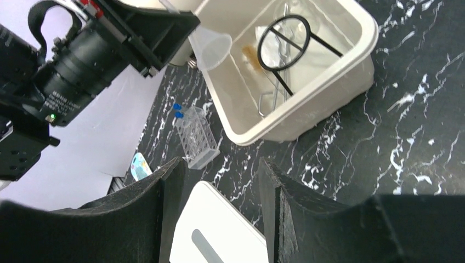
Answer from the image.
What's the lateral misalignment of the cream rectangular plastic bin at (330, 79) relative to the jaws? Measure in cm. Answer: right 11.3 cm
I need the approach-axis distance from the fingertips to the cream rectangular plastic bin. Measure in cm. Answer: 12.2 cm
